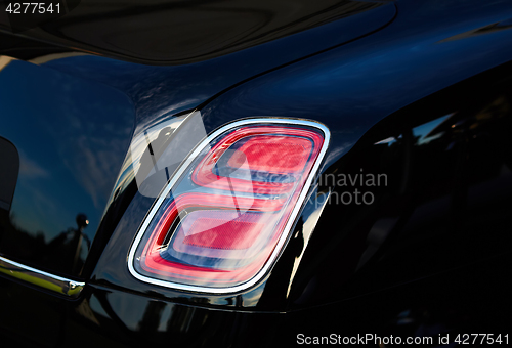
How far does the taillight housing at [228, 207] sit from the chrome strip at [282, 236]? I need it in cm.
9.7 cm.

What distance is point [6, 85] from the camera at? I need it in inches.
48.2 in.

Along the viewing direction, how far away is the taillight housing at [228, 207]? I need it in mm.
1091 mm.

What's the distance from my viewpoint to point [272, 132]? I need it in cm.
109.8 cm.

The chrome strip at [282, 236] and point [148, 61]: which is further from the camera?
Point [148, 61].

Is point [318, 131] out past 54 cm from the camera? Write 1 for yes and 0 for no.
1

